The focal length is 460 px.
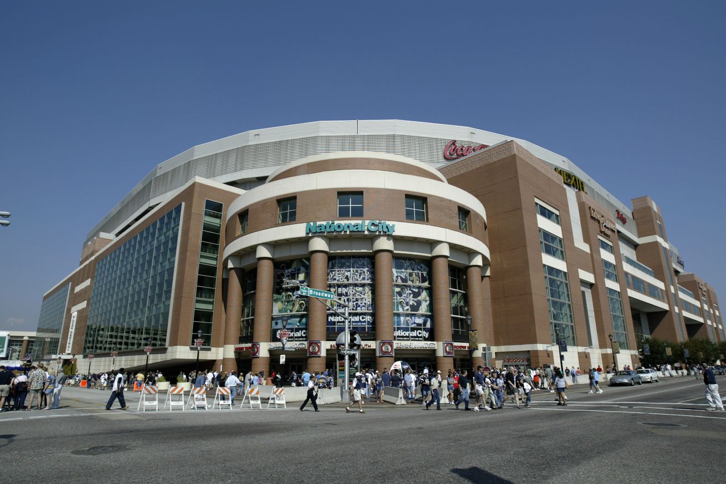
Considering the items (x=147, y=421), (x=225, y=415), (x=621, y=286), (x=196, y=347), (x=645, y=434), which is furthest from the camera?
(x=621, y=286)

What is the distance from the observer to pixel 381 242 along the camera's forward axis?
131ft

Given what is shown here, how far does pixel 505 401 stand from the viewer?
2848 centimetres

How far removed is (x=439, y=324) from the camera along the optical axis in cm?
4003

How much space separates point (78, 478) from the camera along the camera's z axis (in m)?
7.09

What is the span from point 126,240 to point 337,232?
41.4m

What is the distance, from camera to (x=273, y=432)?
518 inches

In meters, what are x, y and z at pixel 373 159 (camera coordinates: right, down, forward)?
(1.06, -8.03, 44.88)

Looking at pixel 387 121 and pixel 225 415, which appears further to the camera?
pixel 387 121

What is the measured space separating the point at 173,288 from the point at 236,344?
10.5 metres

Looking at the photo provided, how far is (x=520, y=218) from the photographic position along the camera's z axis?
48.2 m

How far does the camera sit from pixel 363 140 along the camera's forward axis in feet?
233

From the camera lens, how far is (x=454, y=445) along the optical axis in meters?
10.7

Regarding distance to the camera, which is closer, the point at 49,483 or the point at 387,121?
the point at 49,483

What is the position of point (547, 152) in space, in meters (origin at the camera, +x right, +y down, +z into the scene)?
(30.91, -15.06, 76.88)

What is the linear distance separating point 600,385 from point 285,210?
118 ft

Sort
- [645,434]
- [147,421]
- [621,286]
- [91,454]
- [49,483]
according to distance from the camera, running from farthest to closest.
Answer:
[621,286] → [147,421] → [645,434] → [91,454] → [49,483]

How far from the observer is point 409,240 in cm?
4159

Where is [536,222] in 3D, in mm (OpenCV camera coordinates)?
(19026, -2131, 50344)

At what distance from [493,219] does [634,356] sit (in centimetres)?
3595

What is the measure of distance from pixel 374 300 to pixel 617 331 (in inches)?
1678

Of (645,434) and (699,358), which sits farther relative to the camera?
(699,358)

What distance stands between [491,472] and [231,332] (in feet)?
129
